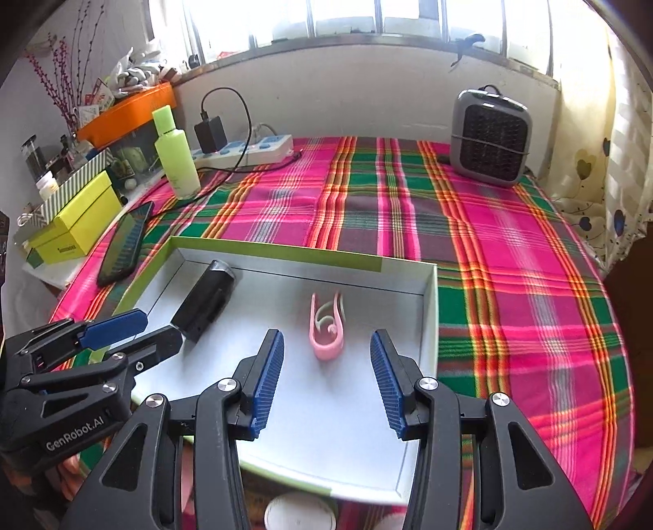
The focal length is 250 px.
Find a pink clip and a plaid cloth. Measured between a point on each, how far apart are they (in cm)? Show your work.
Pink clip: pixel (327, 345), depth ≈ 15.2 cm
Plaid cloth: pixel (529, 328), depth ≈ 15.0 cm
Offset in the image plane ≈ 16.5 cm
Depth offset = 15.2 - 15.0 = 0.2 cm
Total distance = √(offset in the image plane² + depth offset²) = √(16.5² + 0.2²) = 16.5 cm
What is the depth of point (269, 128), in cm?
43.5
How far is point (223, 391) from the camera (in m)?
0.072
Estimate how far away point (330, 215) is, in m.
0.264
